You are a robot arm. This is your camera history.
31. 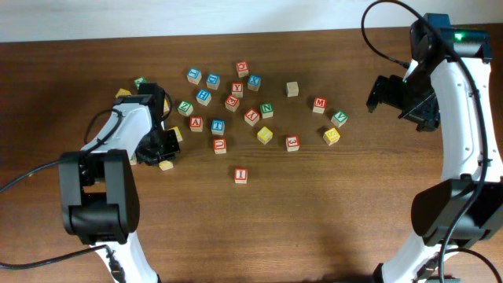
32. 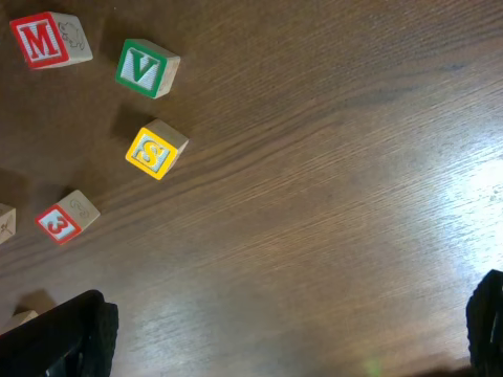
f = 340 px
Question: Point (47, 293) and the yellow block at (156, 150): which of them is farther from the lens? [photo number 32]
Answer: point (47, 293)

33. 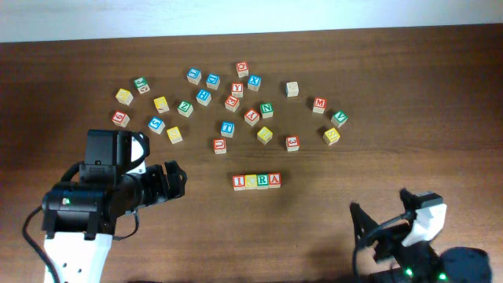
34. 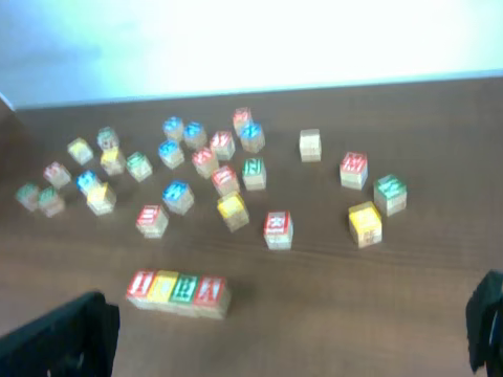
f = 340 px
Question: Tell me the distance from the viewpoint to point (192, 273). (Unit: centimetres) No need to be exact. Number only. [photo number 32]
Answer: 34

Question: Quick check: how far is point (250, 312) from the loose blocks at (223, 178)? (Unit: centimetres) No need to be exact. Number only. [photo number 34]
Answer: 21

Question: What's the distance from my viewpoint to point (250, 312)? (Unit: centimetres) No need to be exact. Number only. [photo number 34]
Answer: 38

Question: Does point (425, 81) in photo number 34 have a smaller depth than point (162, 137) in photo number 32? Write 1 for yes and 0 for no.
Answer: 0

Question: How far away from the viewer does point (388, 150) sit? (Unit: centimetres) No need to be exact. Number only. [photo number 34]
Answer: 51

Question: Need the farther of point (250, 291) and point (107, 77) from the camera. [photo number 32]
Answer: point (250, 291)

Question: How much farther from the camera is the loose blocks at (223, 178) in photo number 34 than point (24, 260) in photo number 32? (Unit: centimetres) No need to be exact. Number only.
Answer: 16

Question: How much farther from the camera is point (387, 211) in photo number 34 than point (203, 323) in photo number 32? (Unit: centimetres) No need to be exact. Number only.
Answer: 6

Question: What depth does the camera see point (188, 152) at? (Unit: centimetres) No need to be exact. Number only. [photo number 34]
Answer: 65

